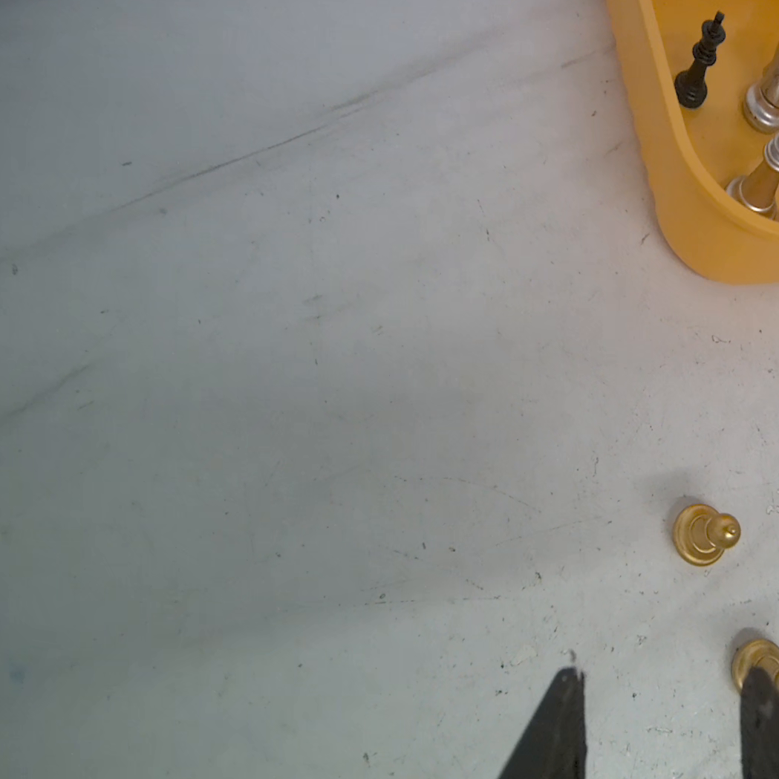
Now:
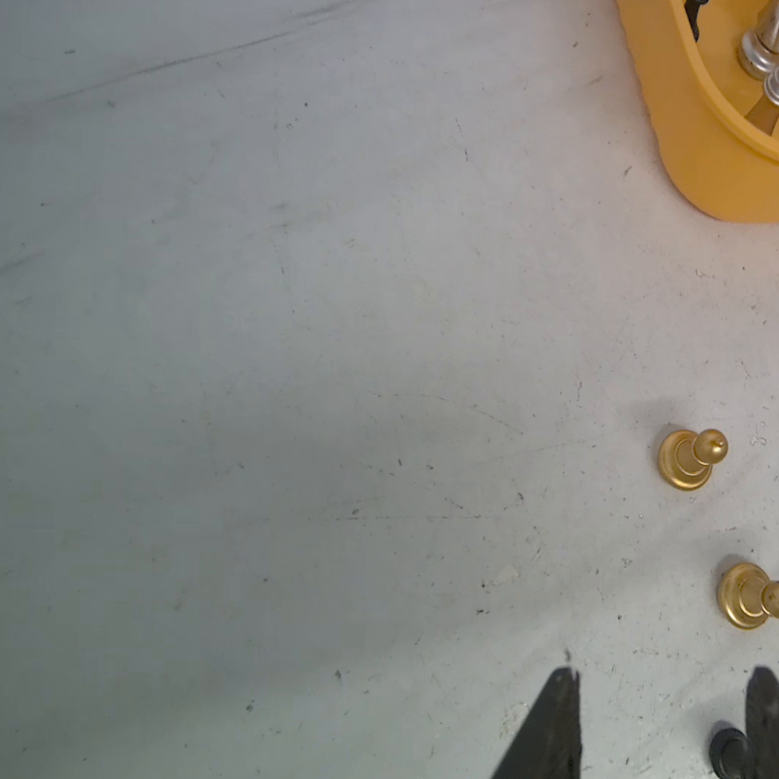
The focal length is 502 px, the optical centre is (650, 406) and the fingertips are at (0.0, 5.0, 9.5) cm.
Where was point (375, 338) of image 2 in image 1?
[401, 423]
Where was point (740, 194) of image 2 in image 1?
[743, 264]
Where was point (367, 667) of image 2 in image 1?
[392, 749]
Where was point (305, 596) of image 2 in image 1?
[336, 680]
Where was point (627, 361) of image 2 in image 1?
[643, 433]
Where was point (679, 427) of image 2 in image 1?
[694, 500]
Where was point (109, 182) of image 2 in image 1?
[161, 286]
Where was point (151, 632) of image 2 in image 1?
[197, 718]
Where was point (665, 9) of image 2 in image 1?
[657, 89]
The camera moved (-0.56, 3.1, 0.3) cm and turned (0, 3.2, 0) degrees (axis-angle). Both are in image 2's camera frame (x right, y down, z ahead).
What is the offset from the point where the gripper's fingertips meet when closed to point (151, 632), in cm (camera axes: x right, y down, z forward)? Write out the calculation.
Same point in image 1: (197, 718)
Lens distortion: small
Corrected for the turn = (197, 718) rotated by (0, -3.2, 0) degrees = (143, 735)
Parallax in y = 735 - 632 = 103 px
Pixels from centre = 735 - 406 = 329 px
Depth = (focal length · move down - pixels from centre · move ahead) / parallax = (502 · 3.1 - 329 · 0.3) / 103 = (1556.2 - 98.7) / 103 = 1457.5 / 103 = 14.2 cm
Right of the camera ≈ -14.2 cm
Down from the camera ≈ 6.0 cm
Offset = (right, down, depth) - fingertips = (-14.2, 6.0, 14.2) - (0.0, 5.0, 9.5) = (-14.2, 1.0, 4.7) cm
If I closed now, would that point be between the fingertips? no
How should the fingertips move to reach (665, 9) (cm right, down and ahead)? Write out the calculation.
Same point in image 1: (657, 89)
Lens distortion: small
Corrected for the turn = (657, 89) rotated by (0, -3.2, 0) degrees = (629, 89)
Parallax in y = 89 - 9 = 80 px
Pixels from centre = 89 - 406 = -317 px
Depth = (focal length · move down - pixels from centre · move ahead) / parallax = (502 · 3.1 - (-317) · 0.3) / 80 = (1556.2 - (-95.1)) / 80 = 1651.3 / 80 = 20.6 cm
Right of the camera ≈ 0.6 cm
Down from the camera ≈ -15.3 cm
Offset = (right, down, depth) - fingertips = (0.6, -15.3, 20.6) - (0.0, 5.0, 9.5) = (0.6, -20.3, 11.1) cm
If I closed now, would that point be between the fingertips? no
